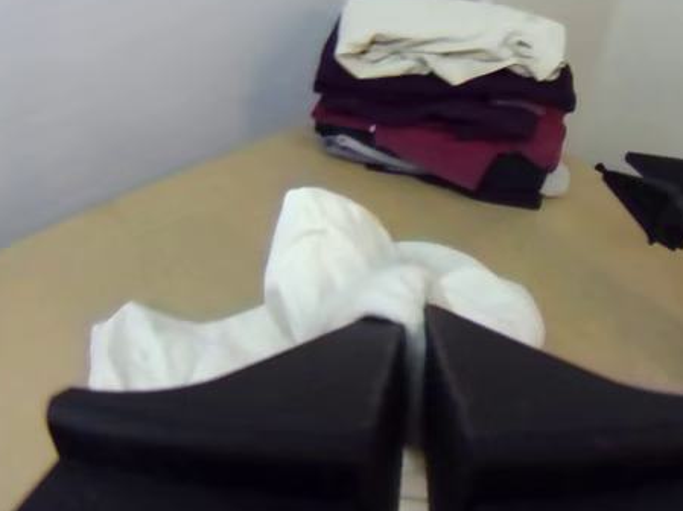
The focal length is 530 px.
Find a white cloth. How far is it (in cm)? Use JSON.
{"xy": [461, 38], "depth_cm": 61.2}
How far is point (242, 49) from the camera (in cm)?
70.0
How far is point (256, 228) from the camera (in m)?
0.581
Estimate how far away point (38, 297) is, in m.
0.433
